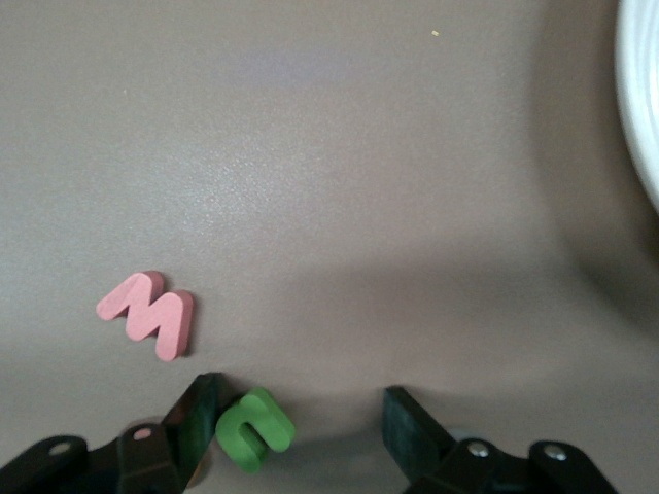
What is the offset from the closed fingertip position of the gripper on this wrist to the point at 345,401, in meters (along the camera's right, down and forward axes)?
(0.016, -0.004, -0.019)

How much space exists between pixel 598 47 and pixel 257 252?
0.442 feet

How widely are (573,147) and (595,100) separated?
17mm

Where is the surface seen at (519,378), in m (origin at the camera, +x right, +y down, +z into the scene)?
(0.065, 0.045, 0.137)

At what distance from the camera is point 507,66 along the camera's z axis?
0.442 ft

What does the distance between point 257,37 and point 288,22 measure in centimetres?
1.3

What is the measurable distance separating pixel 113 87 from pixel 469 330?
16.2cm

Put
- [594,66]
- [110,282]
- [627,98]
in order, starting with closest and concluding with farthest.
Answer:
[627,98] → [594,66] → [110,282]

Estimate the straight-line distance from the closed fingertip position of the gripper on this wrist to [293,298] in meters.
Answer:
0.045

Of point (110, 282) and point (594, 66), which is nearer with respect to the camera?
point (594, 66)

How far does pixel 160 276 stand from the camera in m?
0.152

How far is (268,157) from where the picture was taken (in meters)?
0.147

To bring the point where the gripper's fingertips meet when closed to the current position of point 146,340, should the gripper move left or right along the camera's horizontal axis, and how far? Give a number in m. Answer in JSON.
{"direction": "left", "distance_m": 0.061}

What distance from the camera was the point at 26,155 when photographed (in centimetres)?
15.9

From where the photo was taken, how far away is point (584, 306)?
134 millimetres

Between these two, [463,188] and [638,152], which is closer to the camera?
[638,152]

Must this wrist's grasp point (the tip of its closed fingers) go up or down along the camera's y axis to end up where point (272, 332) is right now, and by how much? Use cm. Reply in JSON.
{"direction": "up", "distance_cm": 2.8}

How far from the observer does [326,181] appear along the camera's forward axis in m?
0.144

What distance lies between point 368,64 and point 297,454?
145mm

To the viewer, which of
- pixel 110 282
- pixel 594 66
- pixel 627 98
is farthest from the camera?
pixel 110 282

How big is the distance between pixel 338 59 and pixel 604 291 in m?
0.122

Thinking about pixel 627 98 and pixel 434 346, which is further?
pixel 434 346

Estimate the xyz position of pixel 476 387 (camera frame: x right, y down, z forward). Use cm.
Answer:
(5.1, 4.9, 13.9)

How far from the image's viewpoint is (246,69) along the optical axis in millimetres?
147

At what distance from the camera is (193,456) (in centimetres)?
12.6

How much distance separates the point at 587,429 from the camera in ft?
0.443

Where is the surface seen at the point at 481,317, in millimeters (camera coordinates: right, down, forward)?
(52, 24, 139)
